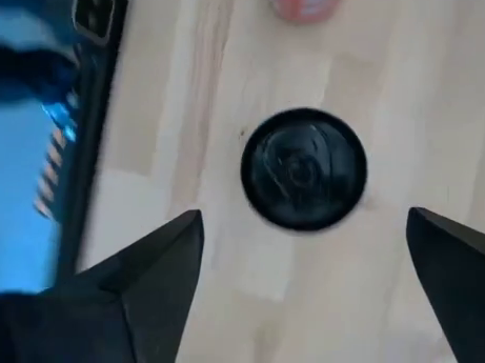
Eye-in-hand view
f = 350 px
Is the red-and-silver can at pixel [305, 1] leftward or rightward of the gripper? right
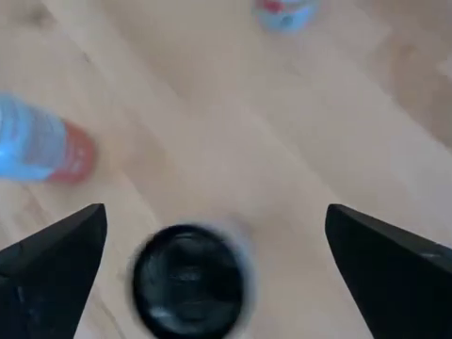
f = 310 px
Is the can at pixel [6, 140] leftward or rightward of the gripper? left
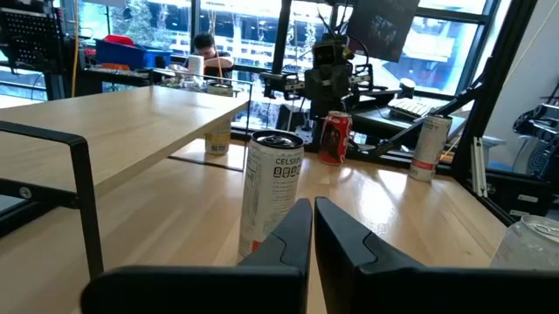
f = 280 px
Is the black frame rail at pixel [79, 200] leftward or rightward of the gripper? left
